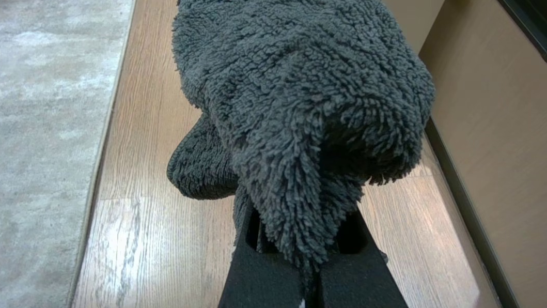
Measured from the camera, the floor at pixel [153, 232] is 77.0 cm away.
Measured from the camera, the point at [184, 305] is 68.5 cm away.
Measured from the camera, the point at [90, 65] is 106.4 cm away.
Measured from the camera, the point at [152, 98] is 100.1 cm away.
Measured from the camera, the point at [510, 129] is 66.9 cm away.
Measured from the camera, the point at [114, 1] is 126.0 cm away.
